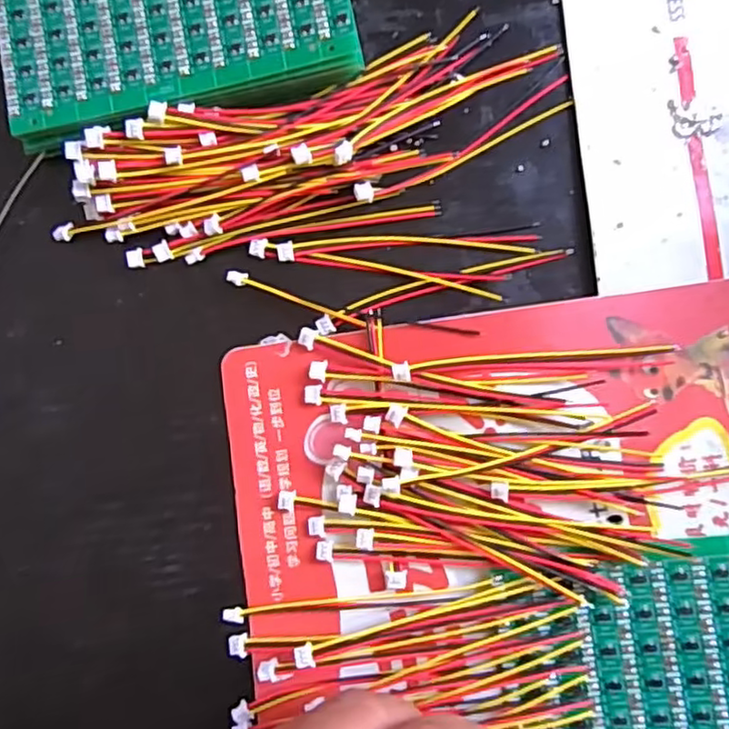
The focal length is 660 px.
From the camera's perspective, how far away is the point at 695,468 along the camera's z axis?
0.580 ft

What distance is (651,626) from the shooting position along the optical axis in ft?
0.58

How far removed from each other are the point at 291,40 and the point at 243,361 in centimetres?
9.0

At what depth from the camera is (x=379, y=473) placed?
0.18 metres

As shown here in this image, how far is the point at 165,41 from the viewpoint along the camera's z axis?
0.570 ft

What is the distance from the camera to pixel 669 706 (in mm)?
177

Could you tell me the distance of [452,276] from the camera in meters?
0.18

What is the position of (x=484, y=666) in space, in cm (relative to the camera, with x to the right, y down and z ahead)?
(3.1, 7.8, 18.1)

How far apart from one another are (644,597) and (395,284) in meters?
0.10

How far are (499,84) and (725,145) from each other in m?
0.06

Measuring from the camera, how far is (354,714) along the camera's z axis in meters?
0.15

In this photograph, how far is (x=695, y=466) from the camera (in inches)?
6.96

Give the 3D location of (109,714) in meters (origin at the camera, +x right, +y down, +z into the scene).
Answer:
(-0.070, 0.094, 0.186)

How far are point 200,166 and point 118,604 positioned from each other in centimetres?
12.5

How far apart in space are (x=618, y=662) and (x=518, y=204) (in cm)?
12.3

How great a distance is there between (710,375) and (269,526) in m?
0.13

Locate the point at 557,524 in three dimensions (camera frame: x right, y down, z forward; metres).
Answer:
(0.049, 0.040, 0.175)

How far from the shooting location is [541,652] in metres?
0.18
